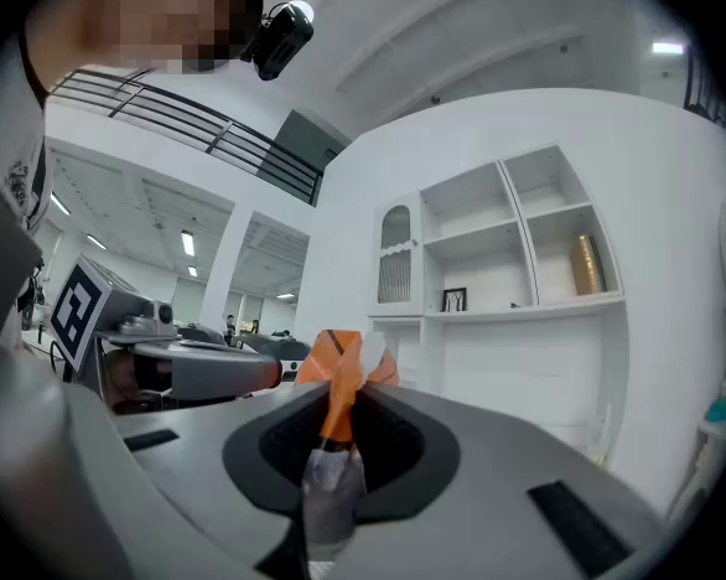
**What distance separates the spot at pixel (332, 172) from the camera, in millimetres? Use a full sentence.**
From the lens, the spot at pixel (332, 172) is about 2387 mm away.

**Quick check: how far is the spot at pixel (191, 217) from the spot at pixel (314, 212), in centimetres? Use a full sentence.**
A straight line from the spot at pixel (191, 217) to the spot at pixel (314, 212) would be 194.8 cm long.

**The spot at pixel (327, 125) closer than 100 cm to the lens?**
No.

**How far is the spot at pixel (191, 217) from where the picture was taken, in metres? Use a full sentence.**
The spot at pixel (191, 217) appears at a camera distance of 2.038 m.

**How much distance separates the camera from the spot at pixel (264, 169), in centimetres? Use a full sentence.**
The range from the camera to the spot at pixel (264, 169) is 205.5 cm.

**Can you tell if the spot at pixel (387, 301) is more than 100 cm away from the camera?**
No.

